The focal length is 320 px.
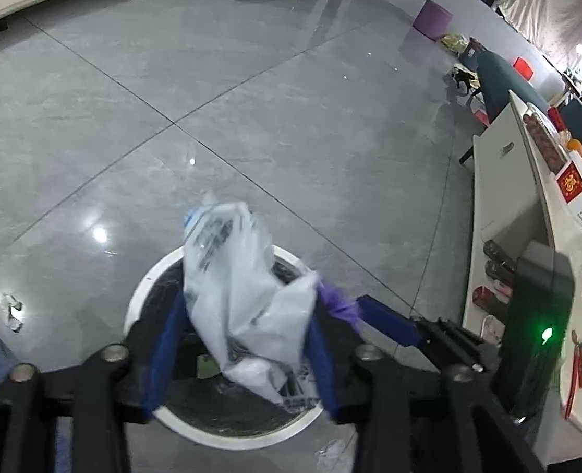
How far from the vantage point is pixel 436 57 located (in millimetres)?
2189

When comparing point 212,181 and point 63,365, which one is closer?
point 63,365

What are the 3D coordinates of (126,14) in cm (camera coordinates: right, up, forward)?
(-67.4, 95.3, 99.3)

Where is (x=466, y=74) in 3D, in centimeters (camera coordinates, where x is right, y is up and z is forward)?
(137.3, 114.5, 191.8)

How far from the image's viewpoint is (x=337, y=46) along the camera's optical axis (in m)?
1.447

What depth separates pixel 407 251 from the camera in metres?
0.886

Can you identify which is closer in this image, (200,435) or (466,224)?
(200,435)

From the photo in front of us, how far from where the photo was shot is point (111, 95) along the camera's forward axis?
29.62 inches

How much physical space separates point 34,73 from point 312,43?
1.243 m

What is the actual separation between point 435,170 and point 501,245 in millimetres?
484

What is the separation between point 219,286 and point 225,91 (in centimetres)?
97.7

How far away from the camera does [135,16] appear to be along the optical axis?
100.0 cm

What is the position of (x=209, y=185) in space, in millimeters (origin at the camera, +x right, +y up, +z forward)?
(-192, 121, 736)

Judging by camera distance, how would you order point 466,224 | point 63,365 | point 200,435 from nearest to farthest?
point 200,435, point 63,365, point 466,224

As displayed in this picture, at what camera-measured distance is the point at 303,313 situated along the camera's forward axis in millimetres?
100

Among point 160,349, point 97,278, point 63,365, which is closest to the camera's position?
point 160,349

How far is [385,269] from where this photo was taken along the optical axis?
82.1 cm

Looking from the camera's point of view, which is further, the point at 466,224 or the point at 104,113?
the point at 466,224

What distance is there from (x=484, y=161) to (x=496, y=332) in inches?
25.51

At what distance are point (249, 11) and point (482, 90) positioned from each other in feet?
4.934

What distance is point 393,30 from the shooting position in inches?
83.41

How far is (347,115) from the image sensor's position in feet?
3.666

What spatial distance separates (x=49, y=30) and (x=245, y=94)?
0.882 meters
